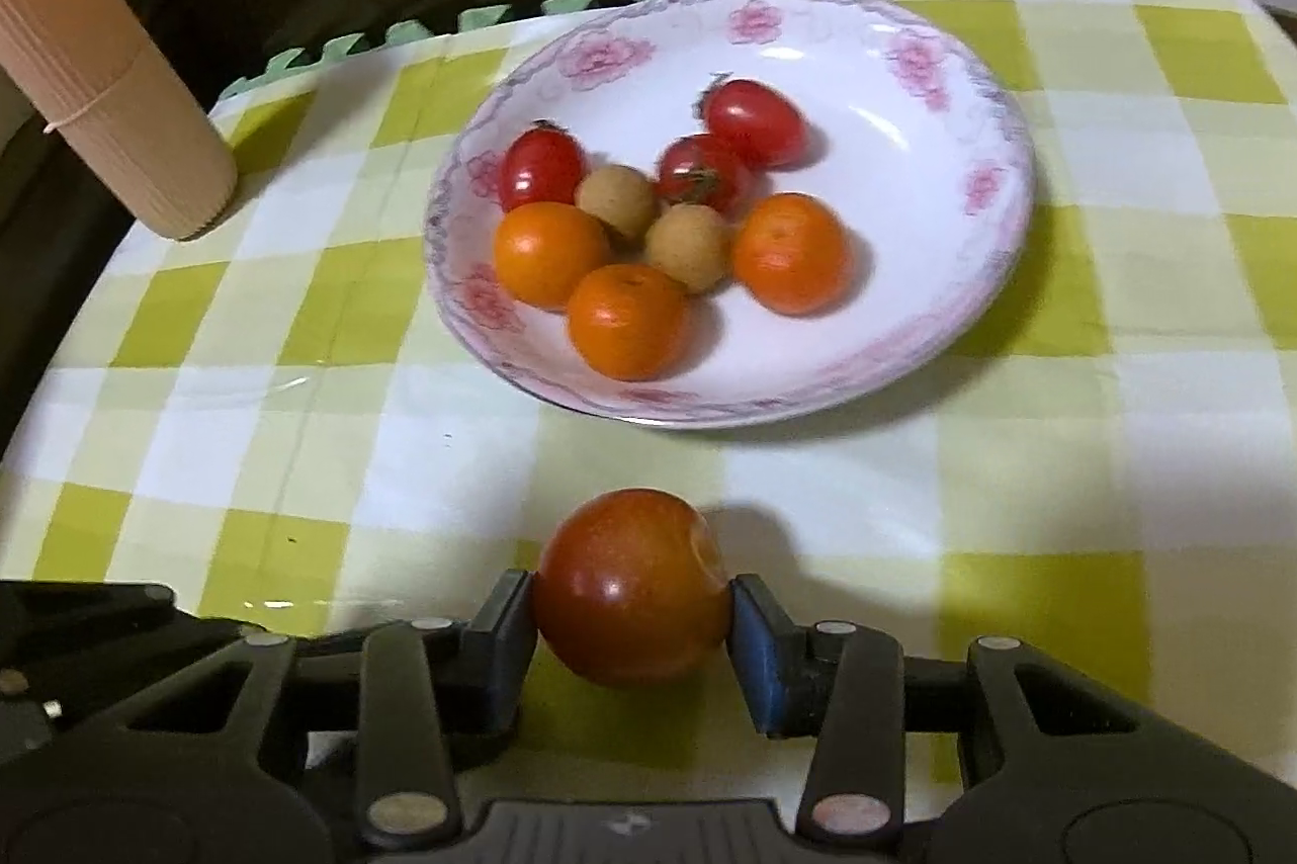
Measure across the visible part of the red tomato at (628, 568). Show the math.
Actual size ≈ 3.7 cm
Edges: (622, 490), (639, 685)
Apparent size = √((639 − 622)² + (685 − 490)²) = 196 px
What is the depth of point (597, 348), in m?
0.198
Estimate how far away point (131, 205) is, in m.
0.295
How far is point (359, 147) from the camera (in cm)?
31.6
